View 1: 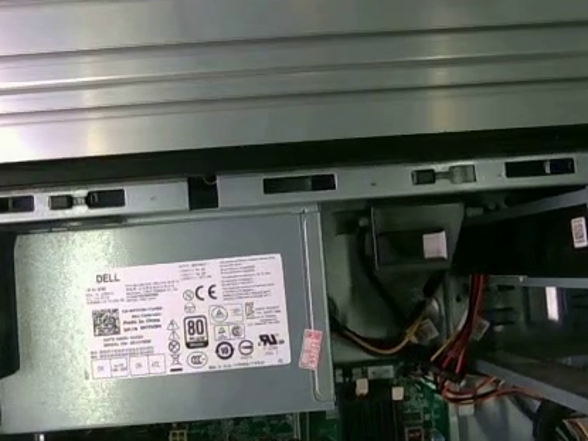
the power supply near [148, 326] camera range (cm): 20.9
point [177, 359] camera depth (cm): 20.9
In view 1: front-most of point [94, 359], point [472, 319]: point [94, 359]
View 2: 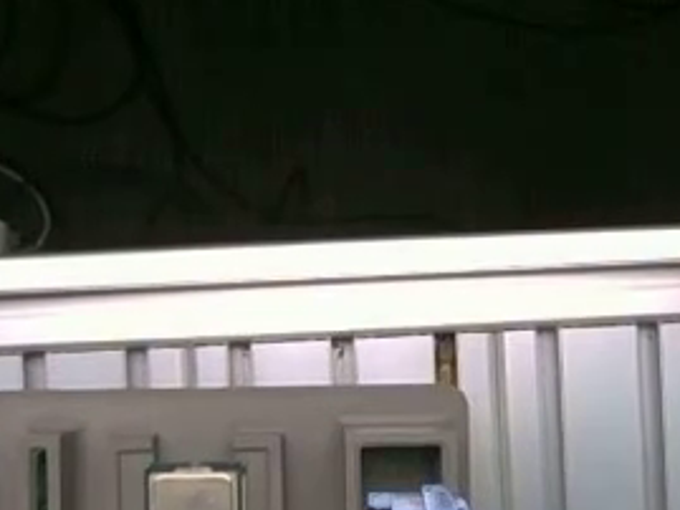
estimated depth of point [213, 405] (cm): 37.9
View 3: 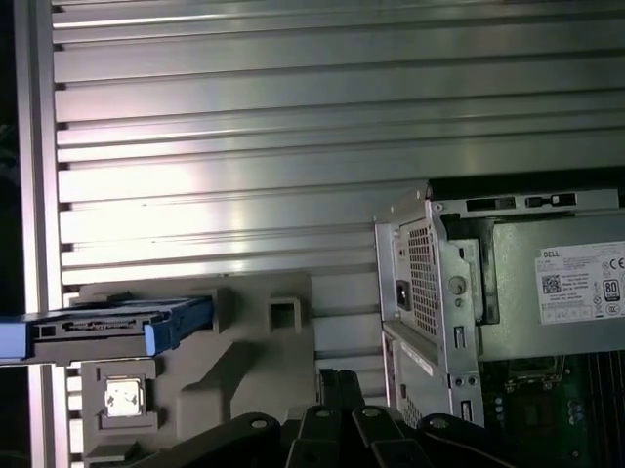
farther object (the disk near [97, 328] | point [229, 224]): point [229, 224]
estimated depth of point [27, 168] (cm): 37.0
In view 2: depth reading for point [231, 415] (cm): 37.8
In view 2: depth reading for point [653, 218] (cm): 123.1
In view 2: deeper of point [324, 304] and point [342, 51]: point [342, 51]
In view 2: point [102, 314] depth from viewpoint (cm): 39.2
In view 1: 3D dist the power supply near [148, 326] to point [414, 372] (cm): 20.4
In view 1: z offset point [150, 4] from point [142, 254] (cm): 17.3
